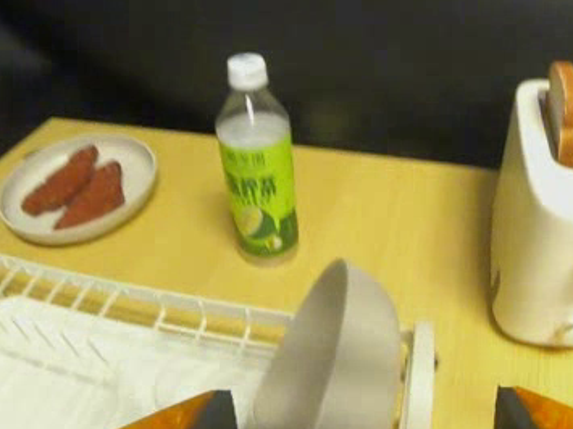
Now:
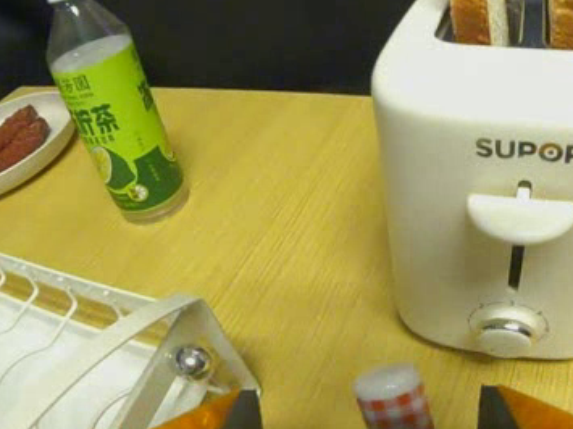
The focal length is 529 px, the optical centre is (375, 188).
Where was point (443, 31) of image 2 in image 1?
[555, 156]
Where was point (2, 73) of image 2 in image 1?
[21, 100]
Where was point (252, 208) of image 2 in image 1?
[360, 252]
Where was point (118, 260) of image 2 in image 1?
[260, 294]
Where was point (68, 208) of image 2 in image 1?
[185, 249]
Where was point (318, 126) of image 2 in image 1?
[384, 186]
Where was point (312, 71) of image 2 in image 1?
[356, 131]
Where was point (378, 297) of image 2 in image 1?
[476, 314]
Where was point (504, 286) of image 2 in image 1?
out of view
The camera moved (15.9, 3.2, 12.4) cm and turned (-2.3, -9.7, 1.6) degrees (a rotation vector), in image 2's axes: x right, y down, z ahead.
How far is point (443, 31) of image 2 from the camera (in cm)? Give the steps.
Match in image 1: (555, 156)
Lens distortion: too large to triangulate
Estimated depth ≈ 21.7 cm
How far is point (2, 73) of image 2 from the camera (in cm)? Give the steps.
Match in image 1: (21, 100)
Lens distortion: too large to triangulate
Estimated depth ≈ 70.4 cm
